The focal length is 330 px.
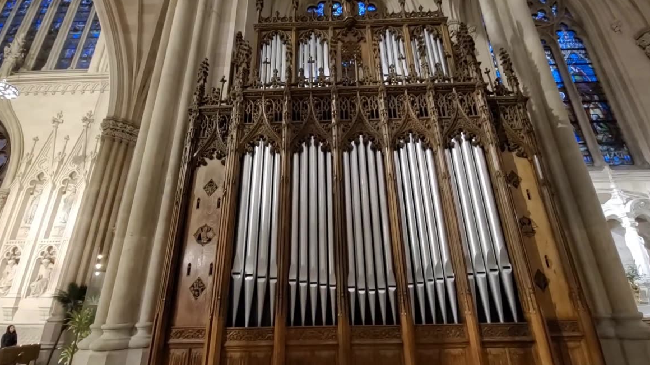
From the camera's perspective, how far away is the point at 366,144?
477 centimetres

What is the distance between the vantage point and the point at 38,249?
12.1 m

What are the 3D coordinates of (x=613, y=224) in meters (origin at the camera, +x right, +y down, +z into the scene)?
(7.86, 1.14, 8.91)

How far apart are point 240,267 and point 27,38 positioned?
1955cm

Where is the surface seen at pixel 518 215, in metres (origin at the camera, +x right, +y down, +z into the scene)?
(2.54, 0.44, 4.30)

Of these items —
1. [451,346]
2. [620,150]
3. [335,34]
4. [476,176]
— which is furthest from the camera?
[620,150]

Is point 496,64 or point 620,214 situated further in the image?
point 620,214

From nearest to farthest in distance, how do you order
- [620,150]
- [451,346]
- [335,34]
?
[451,346] → [335,34] → [620,150]

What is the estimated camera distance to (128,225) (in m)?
4.43

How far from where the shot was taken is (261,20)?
650 cm

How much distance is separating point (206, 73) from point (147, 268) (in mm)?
3036

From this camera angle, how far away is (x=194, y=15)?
6.06 m

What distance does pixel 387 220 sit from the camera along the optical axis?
13.7 ft

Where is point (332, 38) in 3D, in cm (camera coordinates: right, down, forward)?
(13, -272, 626)

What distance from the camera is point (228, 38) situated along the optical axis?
632cm

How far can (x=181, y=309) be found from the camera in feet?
12.9

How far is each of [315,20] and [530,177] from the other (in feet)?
15.7

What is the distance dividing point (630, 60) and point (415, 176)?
11487 millimetres

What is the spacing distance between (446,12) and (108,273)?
941 cm

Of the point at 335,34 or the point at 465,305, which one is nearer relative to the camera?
the point at 465,305

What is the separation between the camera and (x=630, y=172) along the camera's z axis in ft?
30.6

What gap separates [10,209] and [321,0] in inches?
554

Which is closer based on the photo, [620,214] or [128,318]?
[128,318]
